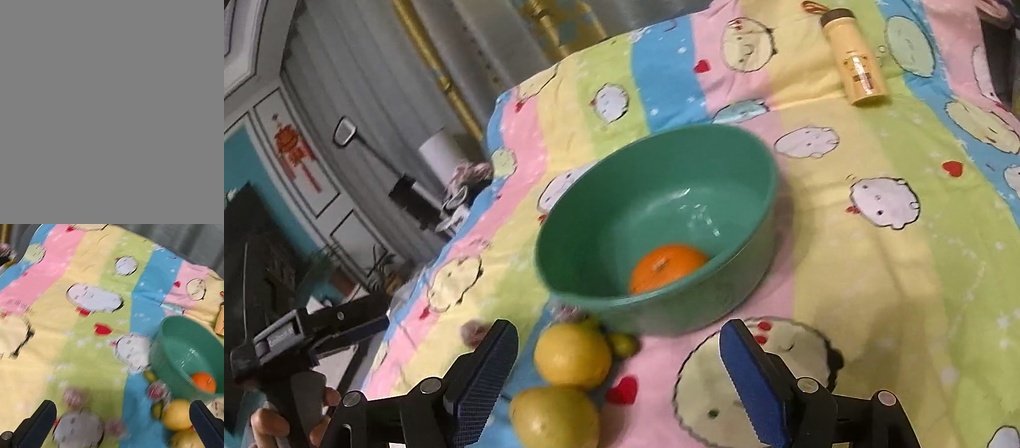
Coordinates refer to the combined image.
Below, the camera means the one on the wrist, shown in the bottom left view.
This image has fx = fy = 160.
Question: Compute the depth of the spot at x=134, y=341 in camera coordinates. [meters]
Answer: That's 0.355 m.

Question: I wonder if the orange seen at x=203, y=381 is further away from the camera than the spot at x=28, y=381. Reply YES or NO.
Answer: YES

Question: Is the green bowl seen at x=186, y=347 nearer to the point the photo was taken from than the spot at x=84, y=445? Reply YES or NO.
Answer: NO

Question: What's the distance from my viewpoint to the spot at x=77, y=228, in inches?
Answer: Around 18.6 in.

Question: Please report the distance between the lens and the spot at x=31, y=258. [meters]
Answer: I'd estimate 0.475 m.

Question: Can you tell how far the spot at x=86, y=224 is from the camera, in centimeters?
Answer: Roughly 48.5 cm.

